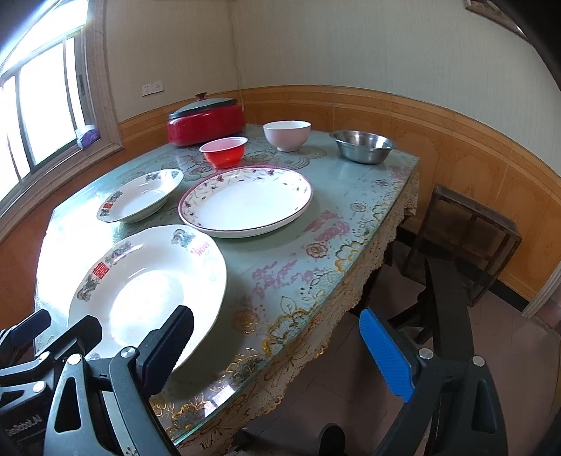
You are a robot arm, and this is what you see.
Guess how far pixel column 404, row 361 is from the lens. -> approximately 6.2 centimeters
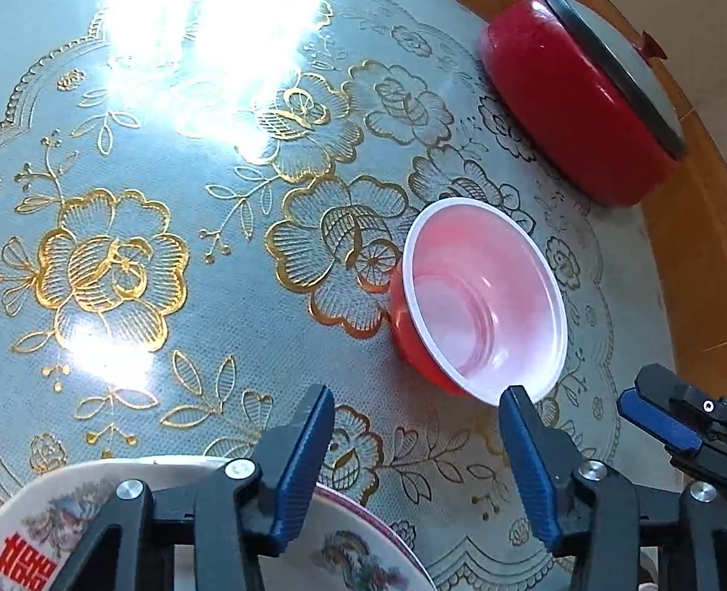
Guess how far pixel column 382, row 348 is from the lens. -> approximately 21.9 centimeters
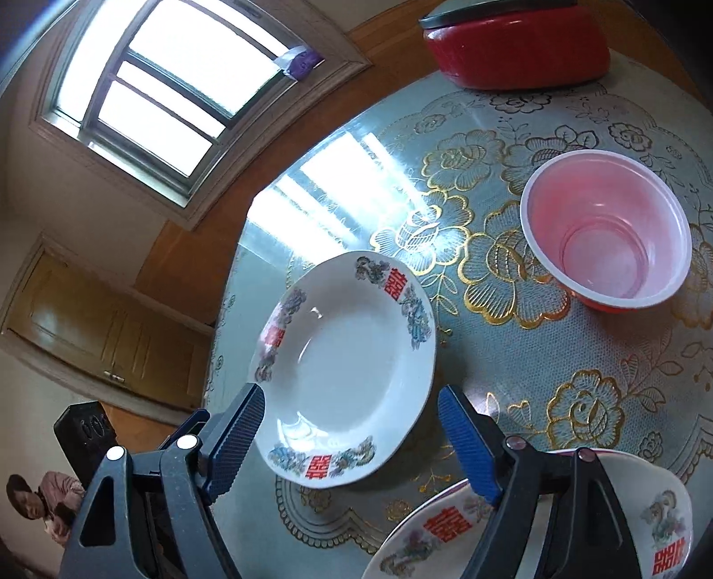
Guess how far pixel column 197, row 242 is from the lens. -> approximately 156.9 centimeters
